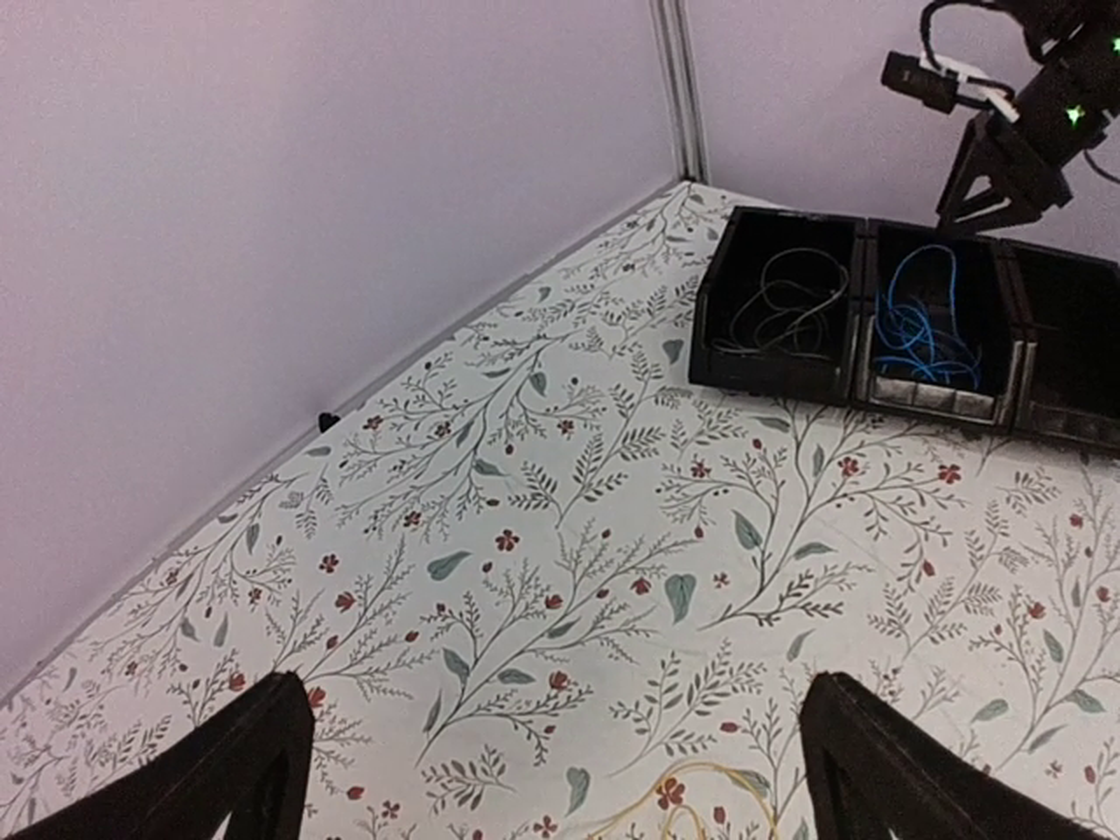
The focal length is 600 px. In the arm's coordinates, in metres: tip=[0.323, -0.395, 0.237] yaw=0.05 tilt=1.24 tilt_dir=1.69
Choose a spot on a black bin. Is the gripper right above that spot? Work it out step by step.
Black bin: at (807, 366)
Going straight down, the gripper lands at: (645, 827)
Gap right in the picture ≈ 0.141 m
Gap up in the picture ≈ 0.270 m
Picture right, in the arm's axes = (cos(yaw), sin(yaw)) = (cos(0.05), sin(0.05)) = (0.999, 0.050)
Picture up, in the arm's axes = (-sin(yaw), cos(yaw)) = (-0.050, 0.999)
Move = gap right * picture right + gap up * picture up = 0.141 * (0.999, 0.050) + 0.270 * (-0.050, 0.999) = (0.127, 0.277) m
New position = tip + move = (0.323, -0.395) + (0.127, 0.277) = (0.450, -0.118) m
Distance to move = sqrt(0.127^2 + 0.277^2) = 0.305 m
Lined up (within 0.02 m)? 0.305 >= 0.02, so no
